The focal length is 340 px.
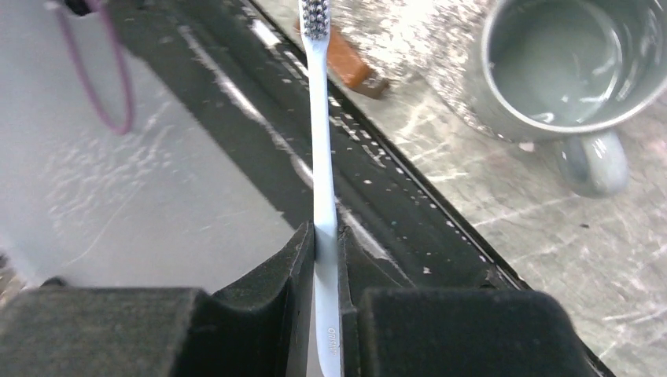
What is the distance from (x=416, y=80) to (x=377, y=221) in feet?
0.405

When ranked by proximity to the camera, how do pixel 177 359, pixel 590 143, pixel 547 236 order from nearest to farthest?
1. pixel 177 359
2. pixel 590 143
3. pixel 547 236

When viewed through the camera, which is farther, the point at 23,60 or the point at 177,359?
the point at 23,60

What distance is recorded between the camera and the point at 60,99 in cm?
40.4

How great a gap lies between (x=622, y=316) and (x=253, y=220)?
32.1cm

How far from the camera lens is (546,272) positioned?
0.881 feet

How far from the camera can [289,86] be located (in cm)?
31.2

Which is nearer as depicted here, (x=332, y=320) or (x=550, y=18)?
(x=332, y=320)

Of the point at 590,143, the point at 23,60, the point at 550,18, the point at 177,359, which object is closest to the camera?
the point at 177,359

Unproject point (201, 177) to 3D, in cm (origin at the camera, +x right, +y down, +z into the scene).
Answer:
(-14.4, -0.9, 35.5)

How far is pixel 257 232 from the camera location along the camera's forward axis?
0.344 metres

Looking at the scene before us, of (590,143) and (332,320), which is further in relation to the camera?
(590,143)

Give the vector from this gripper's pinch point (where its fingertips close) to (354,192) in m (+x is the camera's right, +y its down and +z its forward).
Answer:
(0.019, -0.013, 0.159)

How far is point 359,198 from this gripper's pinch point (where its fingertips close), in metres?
0.160

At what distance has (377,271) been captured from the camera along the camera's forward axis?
90mm

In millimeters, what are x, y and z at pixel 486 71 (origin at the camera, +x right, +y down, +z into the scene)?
(78, -62, 181)

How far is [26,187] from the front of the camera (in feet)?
1.475

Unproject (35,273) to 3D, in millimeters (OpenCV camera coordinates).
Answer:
(-428, 122, 475)

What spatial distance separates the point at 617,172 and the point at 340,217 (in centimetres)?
20.2

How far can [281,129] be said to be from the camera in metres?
0.320

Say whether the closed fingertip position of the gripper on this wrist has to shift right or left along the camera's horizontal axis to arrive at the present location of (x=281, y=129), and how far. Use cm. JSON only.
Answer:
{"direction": "left", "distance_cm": 4.8}

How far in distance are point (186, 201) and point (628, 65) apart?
1.285 feet

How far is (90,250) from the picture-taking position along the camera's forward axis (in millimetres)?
430

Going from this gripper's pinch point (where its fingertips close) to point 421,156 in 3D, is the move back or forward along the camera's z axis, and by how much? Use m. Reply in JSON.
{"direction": "forward", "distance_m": 0.136}

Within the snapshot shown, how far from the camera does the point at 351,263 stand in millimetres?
96

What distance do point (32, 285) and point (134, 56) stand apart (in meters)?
0.376

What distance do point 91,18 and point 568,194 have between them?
19.53 inches
